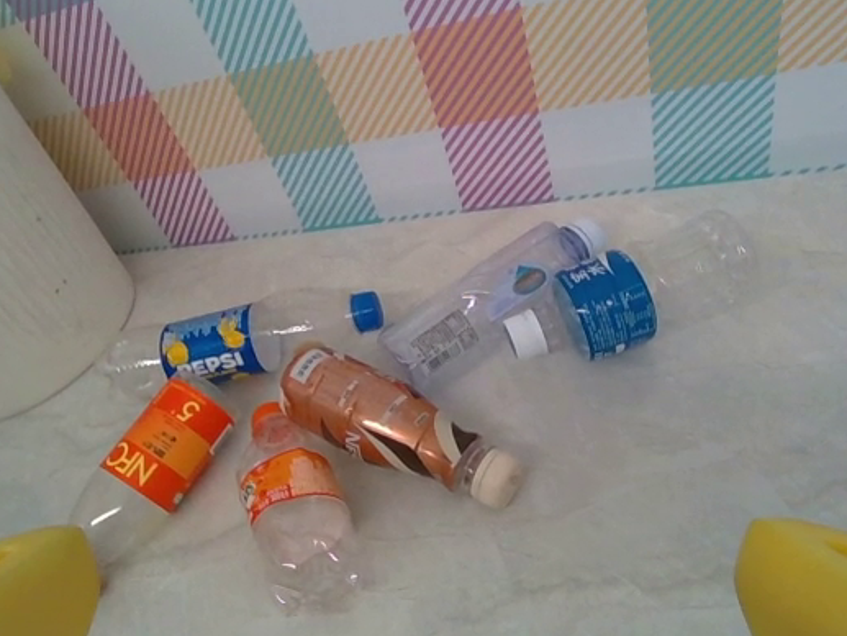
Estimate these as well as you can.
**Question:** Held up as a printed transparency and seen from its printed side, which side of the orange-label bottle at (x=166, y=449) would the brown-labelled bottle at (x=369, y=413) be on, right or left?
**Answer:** right

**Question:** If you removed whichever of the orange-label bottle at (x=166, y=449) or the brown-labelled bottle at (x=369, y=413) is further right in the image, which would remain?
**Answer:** the orange-label bottle

